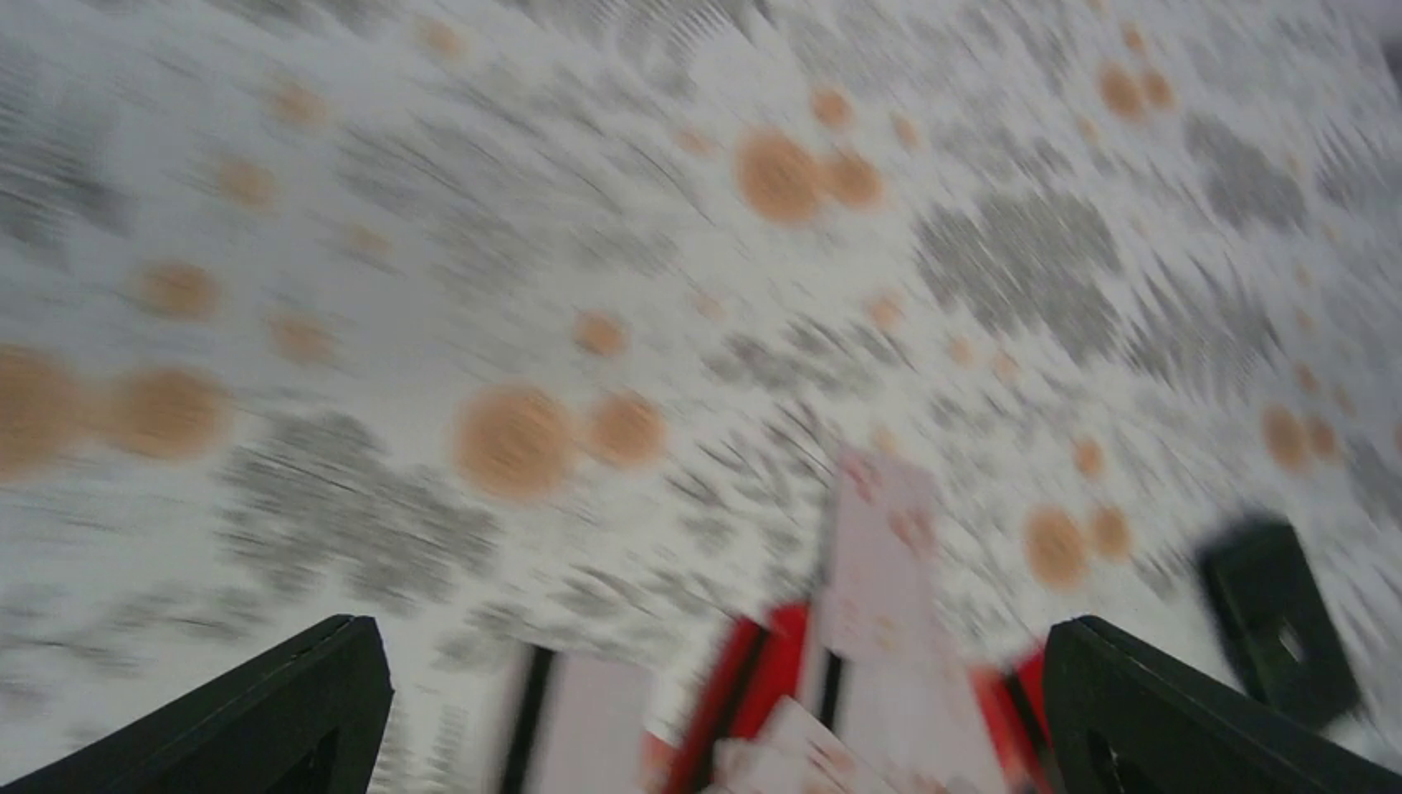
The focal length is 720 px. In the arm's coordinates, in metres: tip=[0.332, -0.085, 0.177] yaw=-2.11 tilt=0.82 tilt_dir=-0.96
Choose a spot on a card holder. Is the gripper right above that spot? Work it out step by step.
Card holder: pixel (1282, 644)
Spot straight below the gripper: (528, 630)
Error right in the picture ~ 0.383 m
Error up in the picture ~ -0.015 m
Picture right, in the arm's axes = (cos(yaw), sin(yaw)) = (cos(-2.11), sin(-2.11)) = (-0.513, -0.858)
Picture up, in the arm's axes = (-sin(yaw), cos(yaw)) = (0.858, -0.513)
Move = error right * picture right + error up * picture up = 0.383 * (-0.513, -0.858) + (-0.015) * (0.858, -0.513) = (-0.209, -0.321) m
Goal = tip + move = (0.332, -0.085) + (-0.209, -0.321) = (0.123, -0.406) m
Length of the move = sqrt((-0.209)**2 + (-0.321)**2) = 0.383 m
Lined up (within 0.02 m)? 0.383 >= 0.02, so no
